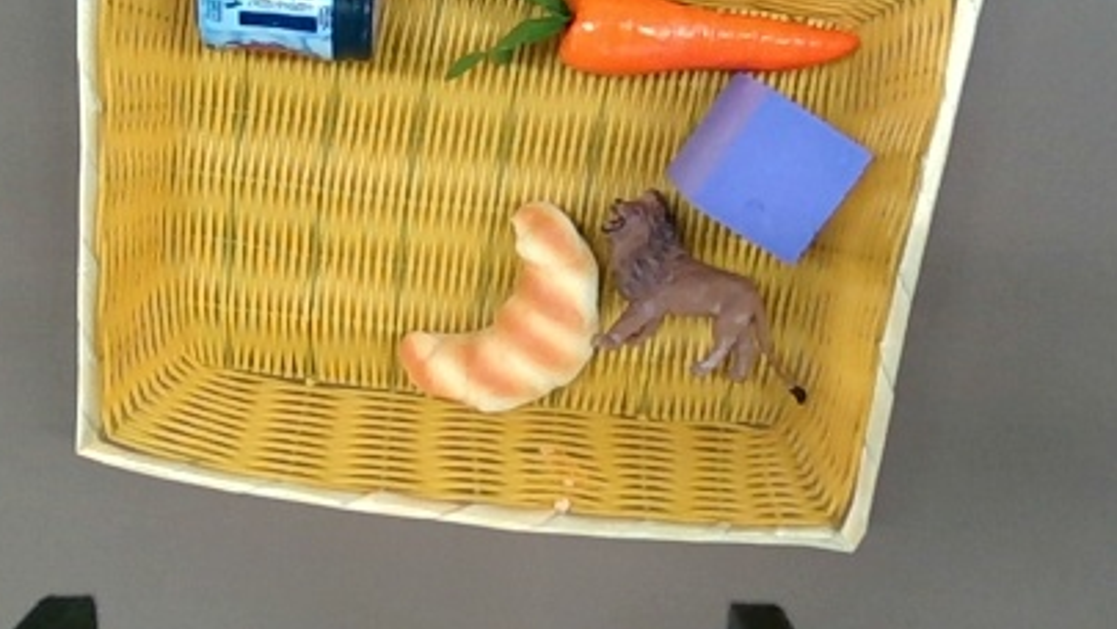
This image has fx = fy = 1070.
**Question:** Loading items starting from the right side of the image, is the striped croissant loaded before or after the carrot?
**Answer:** after

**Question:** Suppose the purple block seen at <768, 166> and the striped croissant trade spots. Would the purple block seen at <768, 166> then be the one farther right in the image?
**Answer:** no

